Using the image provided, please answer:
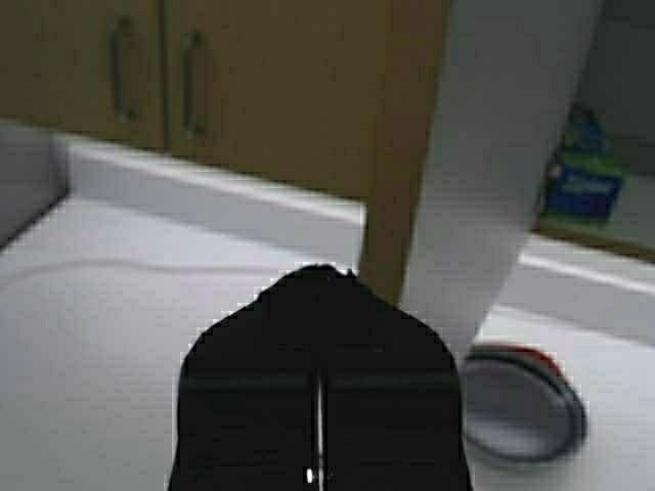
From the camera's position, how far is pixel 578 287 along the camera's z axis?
1.029m

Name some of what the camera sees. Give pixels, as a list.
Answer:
- cabinet (257,86)
